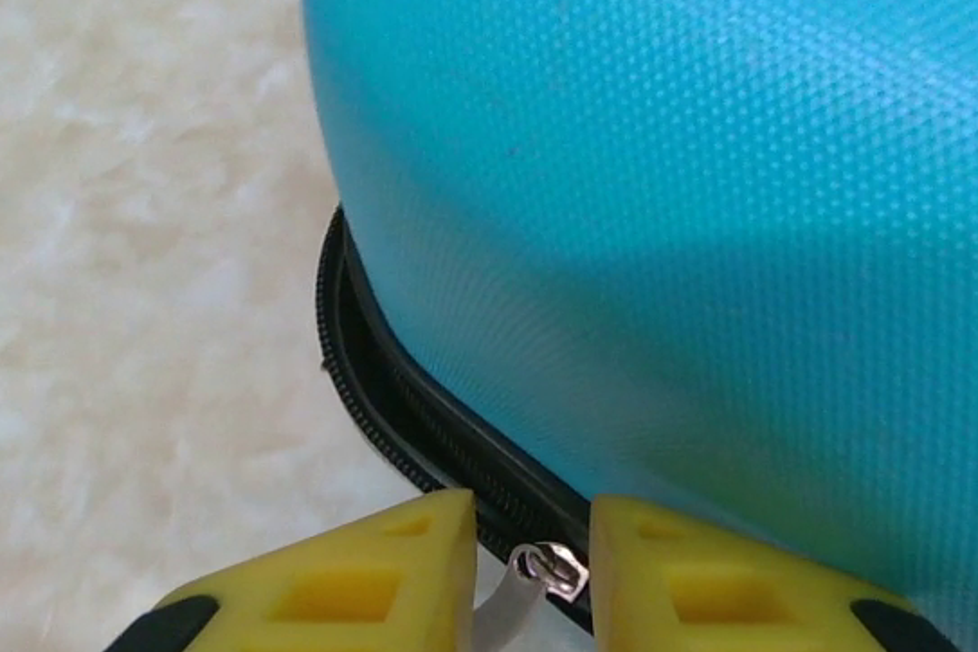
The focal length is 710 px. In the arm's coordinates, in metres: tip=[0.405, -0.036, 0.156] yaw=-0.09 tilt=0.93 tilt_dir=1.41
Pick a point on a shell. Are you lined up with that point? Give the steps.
Shell: at (739, 155)
Spot straight below the gripper: (489, 587)
Error right in the image: about 0.011 m
Error up in the image: about 0.021 m
Image right, in the arm's axes = (cos(yaw), sin(yaw)) = (cos(-0.09), sin(-0.09)) = (0.996, -0.090)
Image up, in the arm's axes = (-sin(yaw), cos(yaw)) = (0.090, 0.996)
Move = error right * image right + error up * image up = 0.011 * (0.996, -0.090) + 0.021 * (0.090, 0.996) = (0.013, 0.020) m
New position = tip + move = (0.405, -0.036) + (0.013, 0.020) = (0.418, -0.016) m
Distance to move = sqrt(0.013^2 + 0.020^2) = 0.024 m
Lined up (within 0.02 m)? 0.024 >= 0.02, so no
